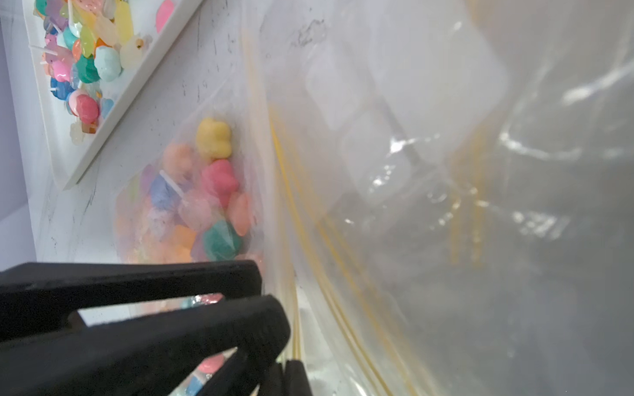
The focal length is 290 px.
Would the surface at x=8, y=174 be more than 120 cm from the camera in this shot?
Nope
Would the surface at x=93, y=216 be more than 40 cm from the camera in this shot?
Nope
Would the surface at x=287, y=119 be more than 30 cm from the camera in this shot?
Nope
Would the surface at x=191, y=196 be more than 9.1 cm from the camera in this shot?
Yep
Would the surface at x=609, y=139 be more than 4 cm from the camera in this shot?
Yep
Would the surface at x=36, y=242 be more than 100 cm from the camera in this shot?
Nope
